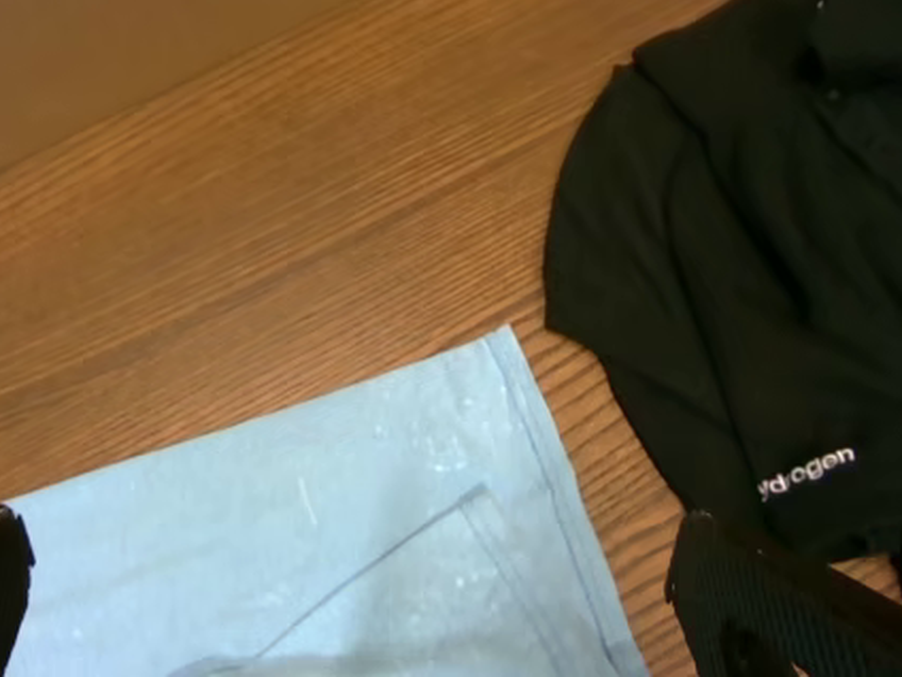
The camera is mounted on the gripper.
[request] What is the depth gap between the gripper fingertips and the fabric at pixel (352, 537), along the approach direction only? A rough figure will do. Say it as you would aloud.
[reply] one hundred eighty-four millimetres
